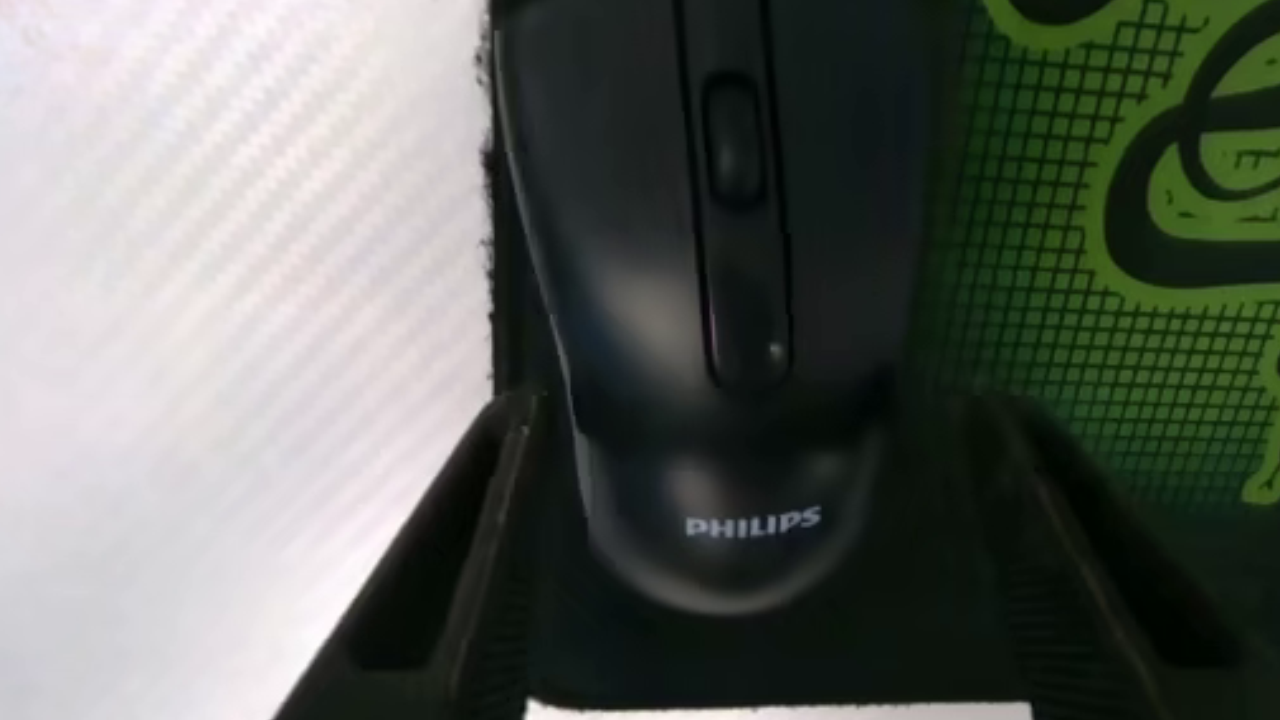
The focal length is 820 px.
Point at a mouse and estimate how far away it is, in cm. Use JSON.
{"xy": [713, 112], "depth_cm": 9.2}
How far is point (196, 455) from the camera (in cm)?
14.5
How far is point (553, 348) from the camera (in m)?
0.14
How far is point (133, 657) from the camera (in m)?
0.16
